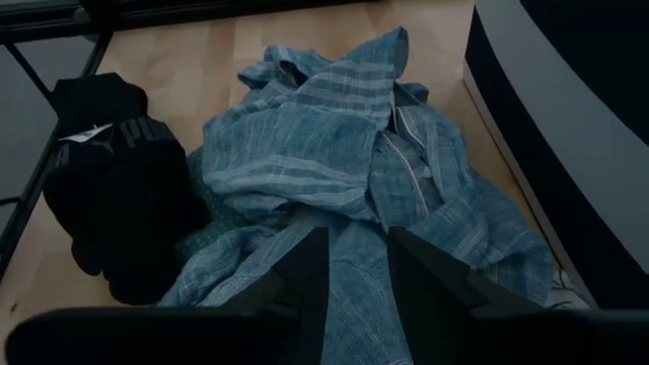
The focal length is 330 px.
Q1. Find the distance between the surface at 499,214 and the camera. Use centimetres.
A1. 20.3 centimetres

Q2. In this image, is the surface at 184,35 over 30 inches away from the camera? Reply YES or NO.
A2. NO

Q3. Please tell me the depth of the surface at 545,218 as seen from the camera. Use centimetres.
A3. 27.9 centimetres

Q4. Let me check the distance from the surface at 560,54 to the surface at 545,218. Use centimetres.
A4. 13.8 centimetres

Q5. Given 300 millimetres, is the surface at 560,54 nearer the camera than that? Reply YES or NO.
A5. YES

